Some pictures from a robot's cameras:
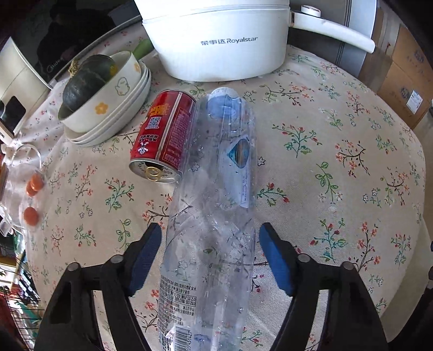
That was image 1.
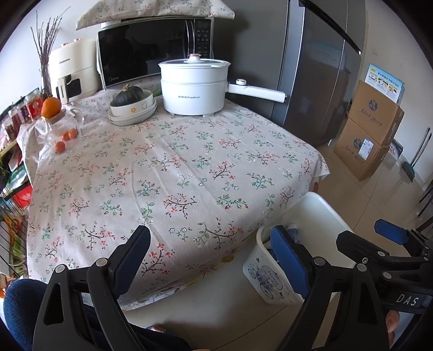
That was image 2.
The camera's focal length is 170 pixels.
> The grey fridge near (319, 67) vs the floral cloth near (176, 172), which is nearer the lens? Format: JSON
{"answer": "floral cloth"}
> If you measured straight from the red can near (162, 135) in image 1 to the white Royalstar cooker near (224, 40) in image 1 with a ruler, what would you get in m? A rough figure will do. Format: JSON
{"answer_m": 0.13}
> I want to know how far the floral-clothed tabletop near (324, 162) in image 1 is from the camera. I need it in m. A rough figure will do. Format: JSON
{"answer_m": 0.14}
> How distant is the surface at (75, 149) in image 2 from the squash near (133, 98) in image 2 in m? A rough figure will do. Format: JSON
{"answer_m": 0.24}
